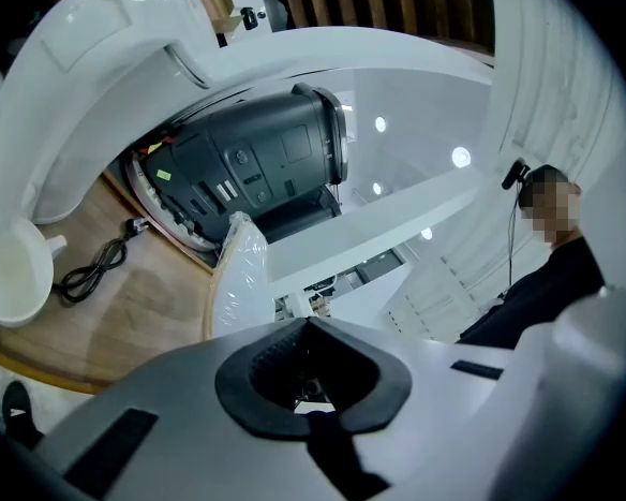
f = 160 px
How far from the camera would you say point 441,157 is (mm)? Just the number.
2341

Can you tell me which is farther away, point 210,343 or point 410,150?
point 410,150

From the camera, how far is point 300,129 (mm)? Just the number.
596

